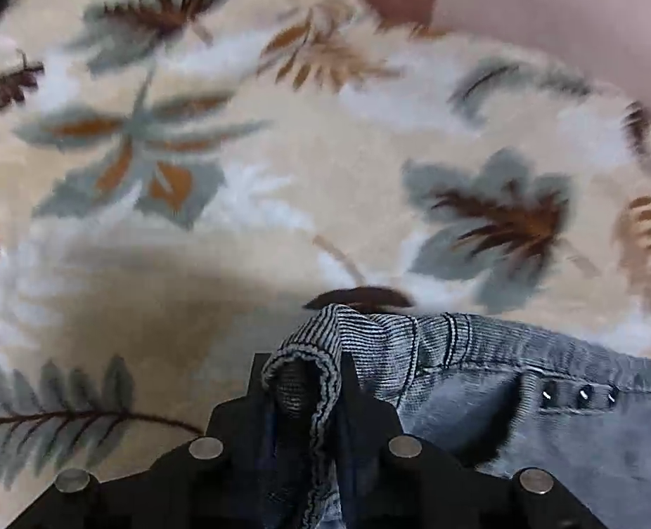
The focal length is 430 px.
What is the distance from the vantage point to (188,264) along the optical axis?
23.4 centimetres

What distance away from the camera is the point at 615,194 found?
32.8 centimetres

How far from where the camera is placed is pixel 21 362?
0.191 meters

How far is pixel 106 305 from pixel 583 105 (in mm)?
473

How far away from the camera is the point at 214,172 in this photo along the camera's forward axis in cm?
26.4

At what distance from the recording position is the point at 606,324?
0.876 ft

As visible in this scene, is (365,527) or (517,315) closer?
(365,527)

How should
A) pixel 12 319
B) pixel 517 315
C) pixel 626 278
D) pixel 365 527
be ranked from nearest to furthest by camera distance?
pixel 365 527 → pixel 12 319 → pixel 517 315 → pixel 626 278

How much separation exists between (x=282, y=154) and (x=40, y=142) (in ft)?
0.581

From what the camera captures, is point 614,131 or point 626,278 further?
point 614,131

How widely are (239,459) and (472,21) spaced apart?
473mm

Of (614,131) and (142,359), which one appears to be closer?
(142,359)

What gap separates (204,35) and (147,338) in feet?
0.819

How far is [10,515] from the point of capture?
15.3cm

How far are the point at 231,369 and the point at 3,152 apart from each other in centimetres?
22.5

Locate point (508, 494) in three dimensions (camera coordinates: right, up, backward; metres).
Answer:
(0.035, -0.043, -0.068)

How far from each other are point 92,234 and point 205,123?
109 millimetres

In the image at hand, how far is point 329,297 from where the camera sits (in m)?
0.242

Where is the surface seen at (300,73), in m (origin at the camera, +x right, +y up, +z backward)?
(-0.019, 0.153, -0.323)

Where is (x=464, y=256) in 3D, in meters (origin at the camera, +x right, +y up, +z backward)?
(0.091, 0.005, -0.272)

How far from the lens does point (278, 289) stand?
23.9cm

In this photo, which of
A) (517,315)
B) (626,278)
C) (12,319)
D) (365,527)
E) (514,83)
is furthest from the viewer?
(514,83)

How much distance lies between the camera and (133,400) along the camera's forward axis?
0.195 metres
